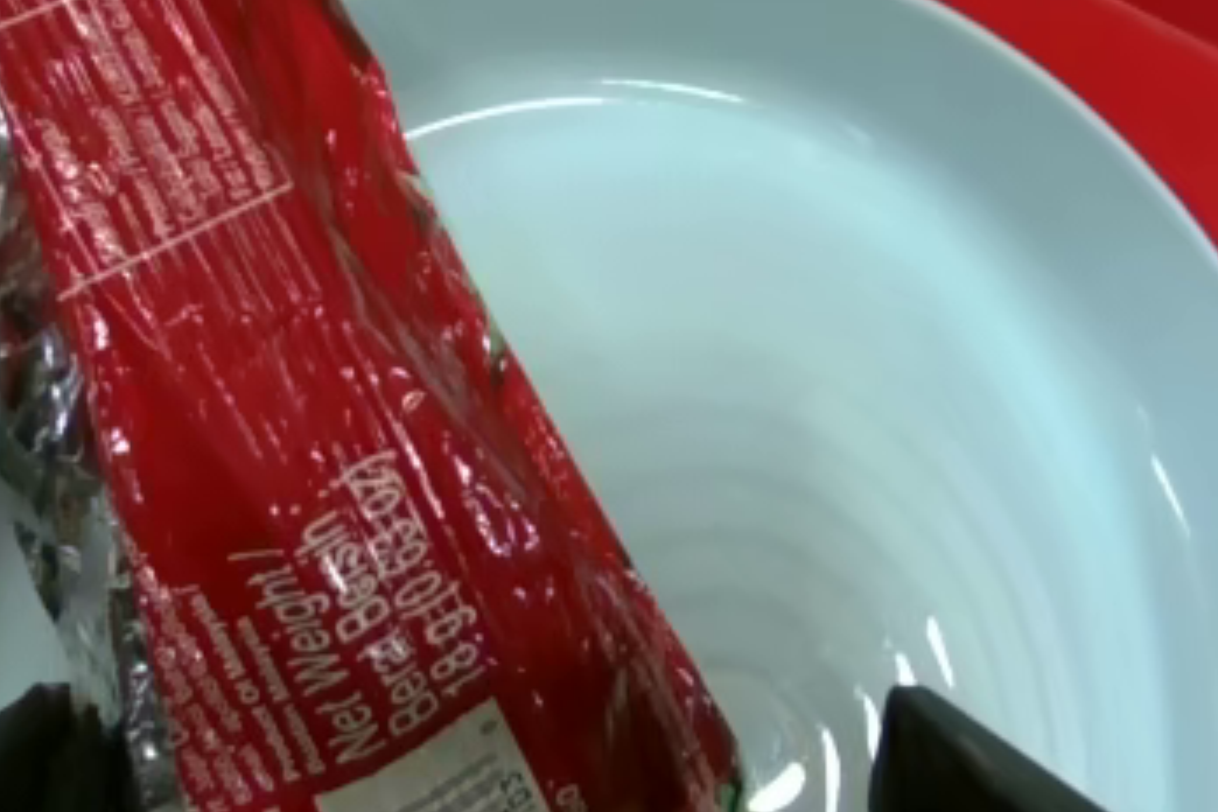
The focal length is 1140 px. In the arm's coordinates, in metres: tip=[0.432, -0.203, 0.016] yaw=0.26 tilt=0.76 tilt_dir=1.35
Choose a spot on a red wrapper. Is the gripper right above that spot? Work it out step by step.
Red wrapper: pixel (456, 740)
Spot straight below the gripper: (480, 749)
Gap right in the image ~ -0.005 m
Gap up in the image ~ 0.001 m
Image right, in the arm's axes = (cos(yaw), sin(yaw)) = (cos(0.26), sin(0.26)) = (0.966, 0.257)
Image up, in the arm's axes = (-sin(yaw), cos(yaw)) = (-0.257, 0.966)
Move = gap right * image right + gap up * image up = -0.005 * (0.966, 0.257) + 0.001 * (-0.257, 0.966) = (-0.005, 0.000) m
Target = tip + move = (0.432, -0.203) + (-0.005, 0.000) = (0.427, -0.203) m
Length of the move = sqrt((-0.005)**2 + 0.000**2) = 0.005 m
Lined up (within 0.02 m)? 0.005 < 0.02, so yes
